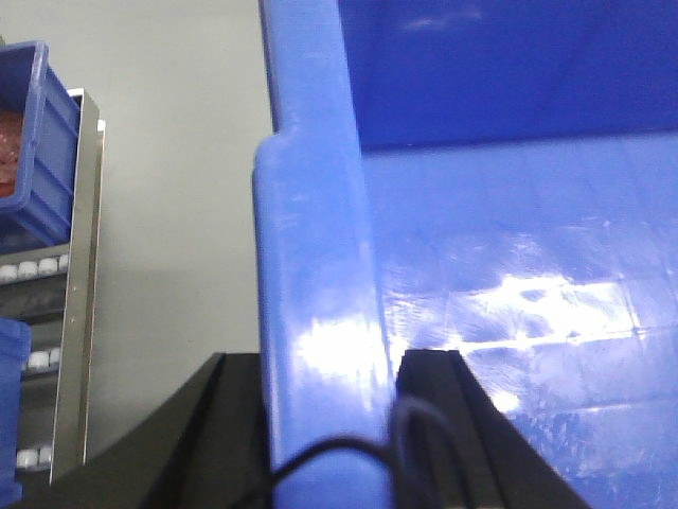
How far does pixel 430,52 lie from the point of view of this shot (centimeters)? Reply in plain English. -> I'd say 25.1 cm.
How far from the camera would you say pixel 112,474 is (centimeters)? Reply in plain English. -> Estimated at 7.2 cm.
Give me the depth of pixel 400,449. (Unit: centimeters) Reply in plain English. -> I'd estimate 9.7 cm.
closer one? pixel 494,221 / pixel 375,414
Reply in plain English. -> Pixel 375,414.
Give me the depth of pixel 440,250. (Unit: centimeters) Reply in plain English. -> I'd say 28.8 cm.
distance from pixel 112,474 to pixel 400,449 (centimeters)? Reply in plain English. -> Roughly 5.0 cm in a straight line.
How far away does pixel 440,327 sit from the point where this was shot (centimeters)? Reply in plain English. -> 27.1 cm.
